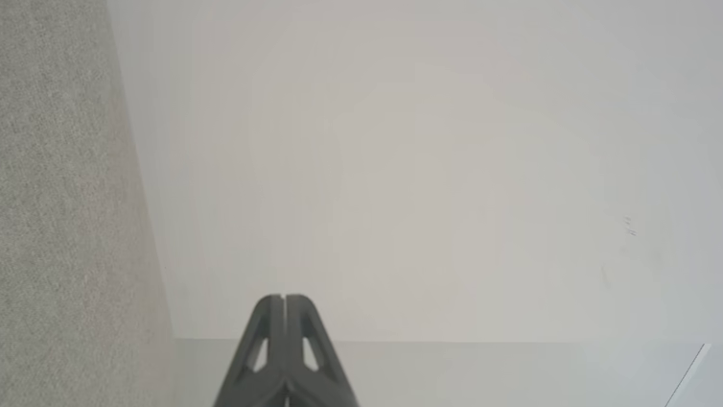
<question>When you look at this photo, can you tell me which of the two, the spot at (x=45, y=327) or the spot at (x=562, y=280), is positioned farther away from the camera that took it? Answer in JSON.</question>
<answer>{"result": "spot at (x=562, y=280)"}</answer>
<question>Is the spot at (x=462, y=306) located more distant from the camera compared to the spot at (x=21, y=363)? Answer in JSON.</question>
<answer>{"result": true}</answer>
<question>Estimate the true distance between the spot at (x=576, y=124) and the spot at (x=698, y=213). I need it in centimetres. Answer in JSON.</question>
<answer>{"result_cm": 22.3}</answer>
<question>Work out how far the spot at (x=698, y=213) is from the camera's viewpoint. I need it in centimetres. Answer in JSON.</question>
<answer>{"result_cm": 67.2}</answer>
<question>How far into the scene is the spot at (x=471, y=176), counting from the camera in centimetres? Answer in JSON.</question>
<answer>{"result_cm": 63.9}</answer>
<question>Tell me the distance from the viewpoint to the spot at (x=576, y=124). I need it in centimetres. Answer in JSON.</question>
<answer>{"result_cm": 60.6}</answer>
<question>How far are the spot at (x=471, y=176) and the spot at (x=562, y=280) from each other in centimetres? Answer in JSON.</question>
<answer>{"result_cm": 22.1}</answer>
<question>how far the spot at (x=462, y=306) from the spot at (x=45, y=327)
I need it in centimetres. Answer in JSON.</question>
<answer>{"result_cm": 61.8}</answer>
